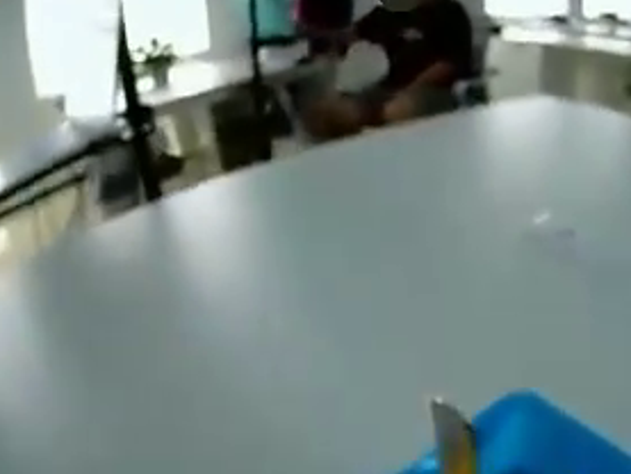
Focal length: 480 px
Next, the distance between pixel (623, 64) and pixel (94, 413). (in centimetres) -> ~354.2 cm
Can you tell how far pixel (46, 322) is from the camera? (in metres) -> ~0.453 m
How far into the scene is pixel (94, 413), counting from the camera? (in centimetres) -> ~32.1 cm
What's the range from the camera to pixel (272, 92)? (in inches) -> ~85.8 in
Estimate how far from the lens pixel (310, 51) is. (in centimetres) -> ~224.8 cm
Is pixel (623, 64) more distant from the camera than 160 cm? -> yes
